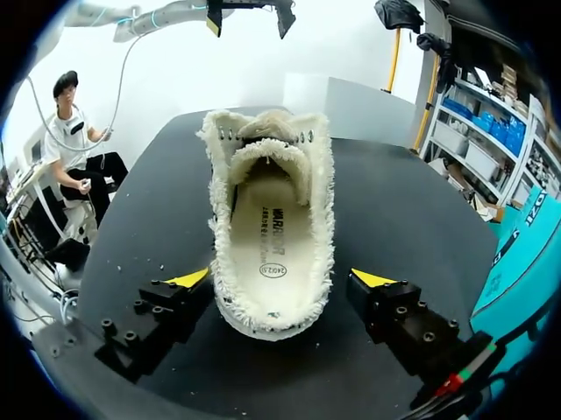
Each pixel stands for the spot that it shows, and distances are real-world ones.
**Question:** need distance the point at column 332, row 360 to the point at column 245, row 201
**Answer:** 0.136 m

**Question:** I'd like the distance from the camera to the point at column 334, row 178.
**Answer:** 0.257 m

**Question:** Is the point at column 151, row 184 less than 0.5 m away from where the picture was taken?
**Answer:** yep

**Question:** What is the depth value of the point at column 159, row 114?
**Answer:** 1.096 m

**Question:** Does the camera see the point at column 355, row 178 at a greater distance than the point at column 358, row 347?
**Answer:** yep

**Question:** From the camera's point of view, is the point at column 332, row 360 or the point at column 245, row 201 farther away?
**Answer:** the point at column 245, row 201

